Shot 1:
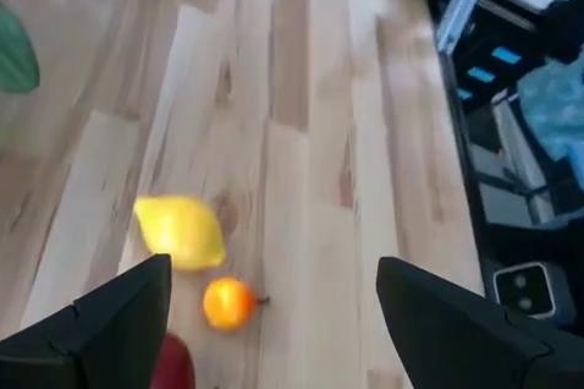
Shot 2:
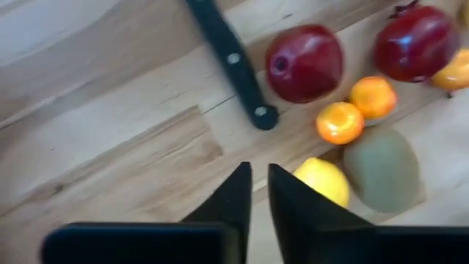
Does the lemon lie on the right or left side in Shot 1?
left
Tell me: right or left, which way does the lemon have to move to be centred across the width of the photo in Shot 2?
left
